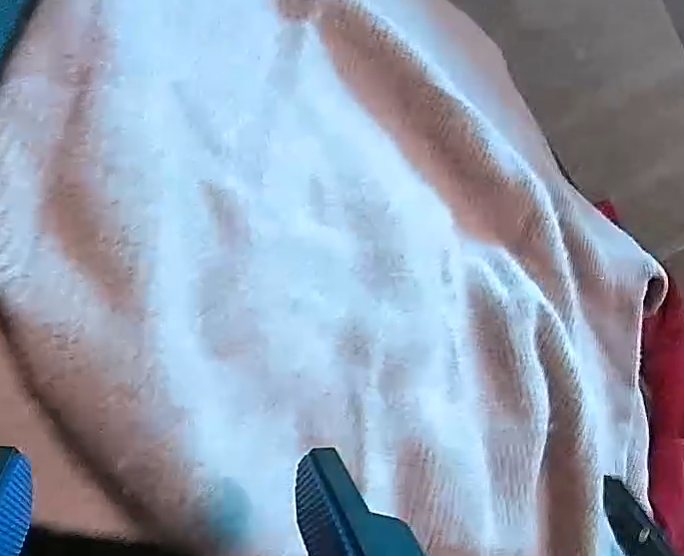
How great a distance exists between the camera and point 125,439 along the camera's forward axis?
0.135 m

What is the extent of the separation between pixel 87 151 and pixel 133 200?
0.019m

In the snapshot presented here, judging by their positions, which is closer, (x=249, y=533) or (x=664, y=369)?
(x=249, y=533)

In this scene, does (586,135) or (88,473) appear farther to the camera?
(586,135)

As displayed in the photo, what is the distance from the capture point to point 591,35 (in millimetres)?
817

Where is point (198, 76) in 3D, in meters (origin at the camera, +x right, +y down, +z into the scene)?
(-0.048, -0.071, 0.206)

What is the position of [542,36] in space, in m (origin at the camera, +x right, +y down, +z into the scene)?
(0.311, -0.341, 0.828)

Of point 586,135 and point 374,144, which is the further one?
point 586,135

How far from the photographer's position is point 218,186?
0.192m

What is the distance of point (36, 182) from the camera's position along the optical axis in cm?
14.5

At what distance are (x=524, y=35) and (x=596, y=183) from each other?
0.321 meters

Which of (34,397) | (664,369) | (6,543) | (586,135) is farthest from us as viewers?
(586,135)

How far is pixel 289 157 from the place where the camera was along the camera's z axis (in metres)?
0.229

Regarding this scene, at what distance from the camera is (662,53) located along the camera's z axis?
0.819m

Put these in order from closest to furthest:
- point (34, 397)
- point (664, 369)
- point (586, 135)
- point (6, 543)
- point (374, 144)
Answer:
point (6, 543) → point (34, 397) → point (374, 144) → point (664, 369) → point (586, 135)

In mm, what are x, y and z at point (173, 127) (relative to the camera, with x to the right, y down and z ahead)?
(-51, -47, 184)

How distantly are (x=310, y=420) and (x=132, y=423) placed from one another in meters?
0.060

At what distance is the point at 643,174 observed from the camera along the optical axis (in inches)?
39.32

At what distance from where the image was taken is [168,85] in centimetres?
19.0

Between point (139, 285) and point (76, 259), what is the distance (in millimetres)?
17

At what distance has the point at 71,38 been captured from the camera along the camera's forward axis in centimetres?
16.6

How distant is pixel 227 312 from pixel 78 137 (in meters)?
0.065

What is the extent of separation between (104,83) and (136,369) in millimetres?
86
